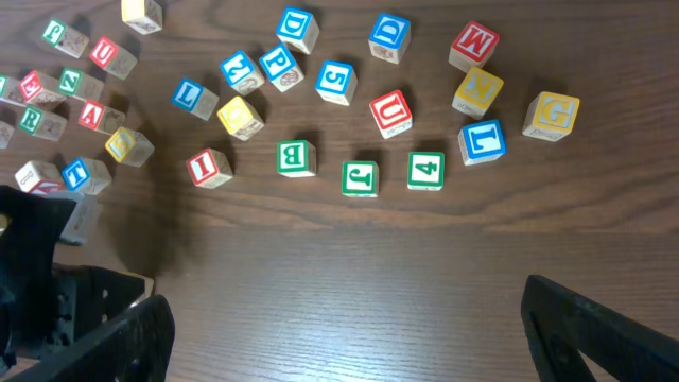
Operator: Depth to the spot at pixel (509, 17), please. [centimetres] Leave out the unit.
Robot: 32.5
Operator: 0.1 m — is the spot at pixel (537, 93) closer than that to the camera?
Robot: No.
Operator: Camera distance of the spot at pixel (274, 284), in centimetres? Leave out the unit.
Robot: 34.8
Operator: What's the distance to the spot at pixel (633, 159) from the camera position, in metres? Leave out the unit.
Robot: 0.289
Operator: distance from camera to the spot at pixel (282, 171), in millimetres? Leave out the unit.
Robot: 327
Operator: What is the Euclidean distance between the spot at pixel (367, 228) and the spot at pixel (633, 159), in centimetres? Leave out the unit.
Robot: 23.6
